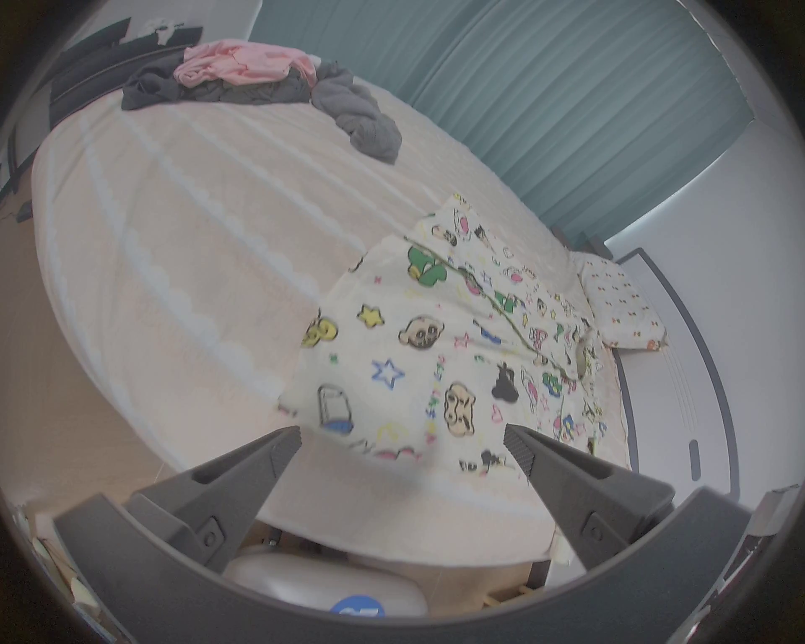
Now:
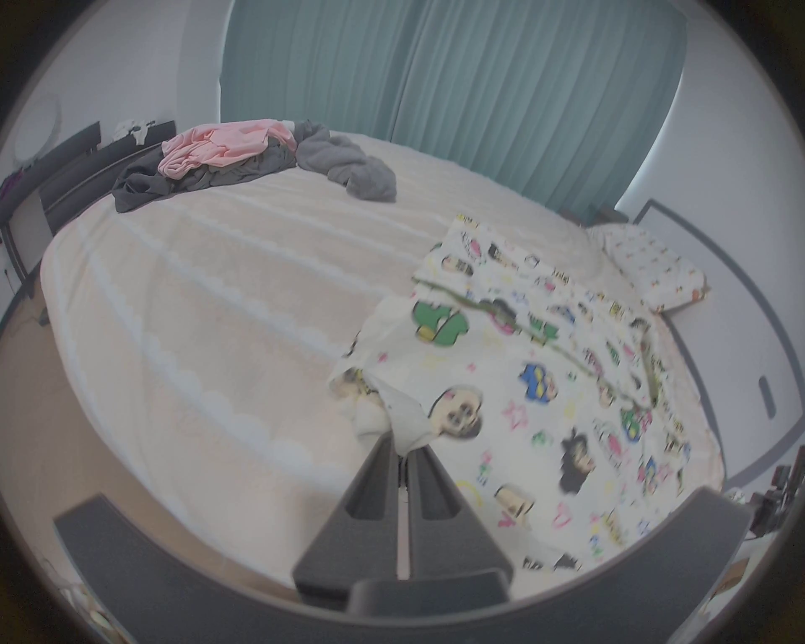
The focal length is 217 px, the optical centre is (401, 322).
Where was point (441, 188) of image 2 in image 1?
[443, 167]
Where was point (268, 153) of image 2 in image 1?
[286, 82]
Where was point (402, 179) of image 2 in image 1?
[408, 145]
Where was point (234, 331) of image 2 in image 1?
[209, 240]
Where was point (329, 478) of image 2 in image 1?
[264, 383]
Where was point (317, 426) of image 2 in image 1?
[263, 337]
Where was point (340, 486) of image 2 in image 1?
[271, 393]
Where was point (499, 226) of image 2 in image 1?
[486, 218]
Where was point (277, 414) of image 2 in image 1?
[231, 319]
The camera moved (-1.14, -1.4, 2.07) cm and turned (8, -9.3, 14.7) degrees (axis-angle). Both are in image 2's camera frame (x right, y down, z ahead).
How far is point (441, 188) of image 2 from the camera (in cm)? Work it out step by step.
Match in image 1: (443, 167)
Lens distortion: too large to triangulate
Depth by eye: about 53.3 cm
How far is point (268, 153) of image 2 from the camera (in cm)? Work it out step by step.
Match in image 1: (286, 82)
Lens distortion: too large to triangulate
Depth by eye: about 34.4 cm
